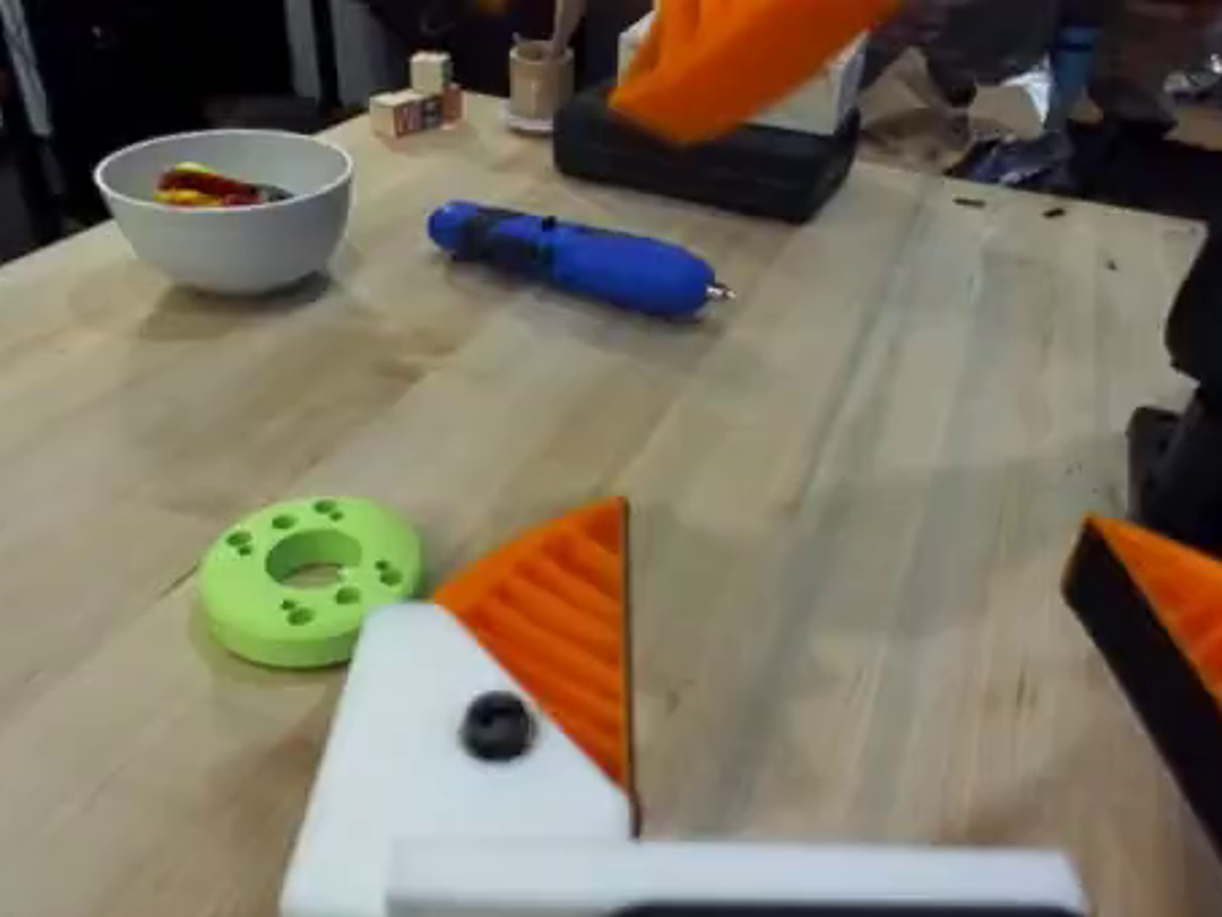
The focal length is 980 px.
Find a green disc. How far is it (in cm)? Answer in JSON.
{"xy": [314, 562], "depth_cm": 41.9}
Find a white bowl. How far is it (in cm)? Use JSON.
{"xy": [230, 252], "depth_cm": 57.4}
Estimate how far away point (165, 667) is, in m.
0.37
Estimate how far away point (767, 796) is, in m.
0.34
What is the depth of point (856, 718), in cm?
37.5
